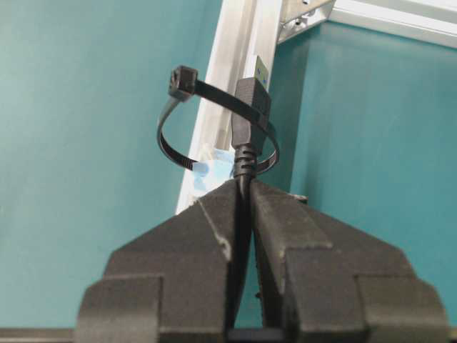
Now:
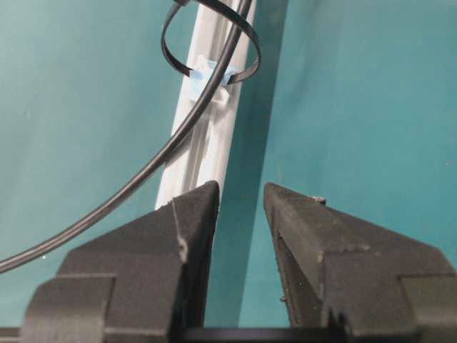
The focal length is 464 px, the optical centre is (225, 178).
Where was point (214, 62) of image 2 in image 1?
[222, 151]
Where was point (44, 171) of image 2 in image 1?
[16, 282]
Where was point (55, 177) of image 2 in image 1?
[29, 289]
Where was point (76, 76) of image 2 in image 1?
[60, 164]
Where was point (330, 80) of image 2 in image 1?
[356, 164]
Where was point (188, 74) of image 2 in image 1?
[190, 167]
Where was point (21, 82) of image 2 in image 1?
out of view
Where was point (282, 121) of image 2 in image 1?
hidden
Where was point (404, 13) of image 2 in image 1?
[436, 85]
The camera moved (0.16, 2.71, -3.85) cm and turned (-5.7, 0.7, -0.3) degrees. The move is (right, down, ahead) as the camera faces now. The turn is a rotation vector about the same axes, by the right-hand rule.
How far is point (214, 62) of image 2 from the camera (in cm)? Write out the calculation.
Same point in image 1: (222, 151)
Lens distortion: small
With the camera's turn undone = (222, 151) rotated by (5.7, -0.7, 0.3) degrees = (217, 104)
Disparity in y = 104 − 62 = 42 px
Pixels from centre = 104 − 178 = -74 px
Depth = (focal length × move down − pixels from centre × move ahead) ÷ disparity = (464 × 2.71 − (-74) × (-3.85)) ÷ 42 = (1257.44 − 284.9) ÷ 42 = 972.54 ÷ 42 = 23.2 cm
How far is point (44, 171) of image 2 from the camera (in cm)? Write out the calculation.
Same point in image 1: (16, 282)
Lens distortion: small
With the camera's turn undone = (16, 282) rotated by (5.7, -0.7, 0.3) degrees = (12, 234)
Disparity in y = 234 − 171 = 63 px
Pixels from centre = 234 − 178 = 56 px
Depth = (focal length × move down − pixels from centre × move ahead) ÷ disparity = (464 × 2.71 − 56 × (-3.85)) ÷ 63 = (1257.44 − (-215.6)) ÷ 63 = 1473.04 ÷ 63 = 23.4 cm
